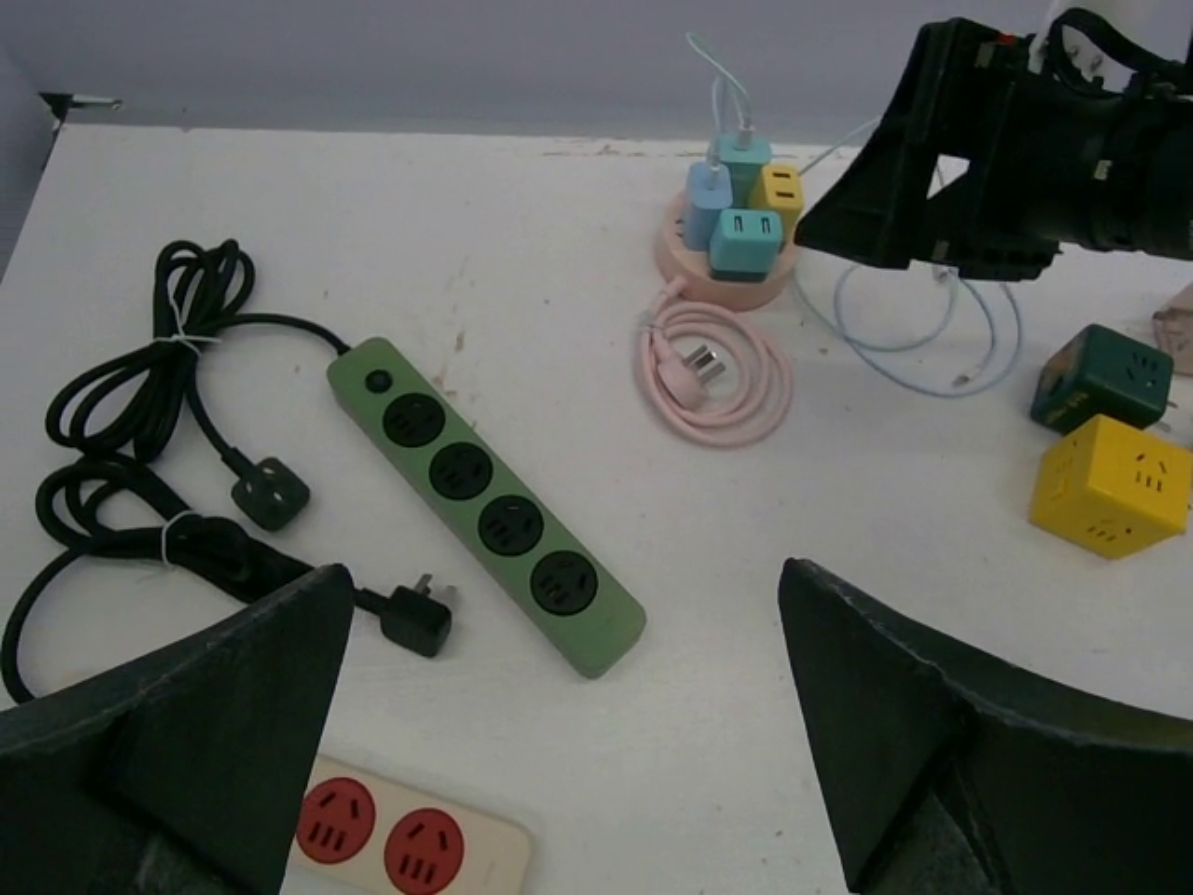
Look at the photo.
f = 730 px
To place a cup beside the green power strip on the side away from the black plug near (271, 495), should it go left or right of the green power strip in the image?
Right
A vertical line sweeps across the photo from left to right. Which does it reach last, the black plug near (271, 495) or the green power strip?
The green power strip
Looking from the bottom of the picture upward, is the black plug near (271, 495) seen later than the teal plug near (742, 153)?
No
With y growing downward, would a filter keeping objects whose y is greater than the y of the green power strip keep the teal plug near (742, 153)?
No
